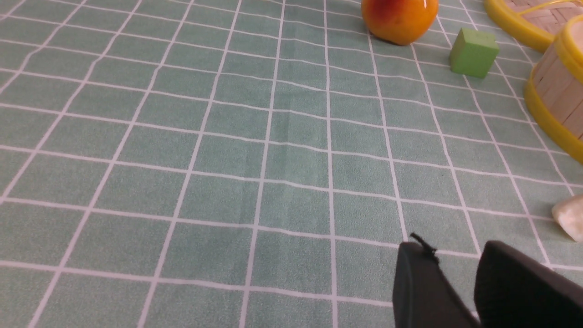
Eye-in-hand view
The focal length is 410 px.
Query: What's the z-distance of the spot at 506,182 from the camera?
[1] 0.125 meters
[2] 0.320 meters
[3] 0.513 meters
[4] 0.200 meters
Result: [2]
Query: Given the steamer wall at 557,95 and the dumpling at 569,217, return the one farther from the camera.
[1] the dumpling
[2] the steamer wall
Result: [2]
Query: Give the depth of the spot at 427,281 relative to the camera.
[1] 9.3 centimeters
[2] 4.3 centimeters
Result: [1]
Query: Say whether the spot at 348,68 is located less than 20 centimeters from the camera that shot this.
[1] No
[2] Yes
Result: [1]
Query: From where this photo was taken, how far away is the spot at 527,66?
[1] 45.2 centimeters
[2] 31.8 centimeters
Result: [1]
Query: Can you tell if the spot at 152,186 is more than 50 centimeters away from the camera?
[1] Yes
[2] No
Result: [2]
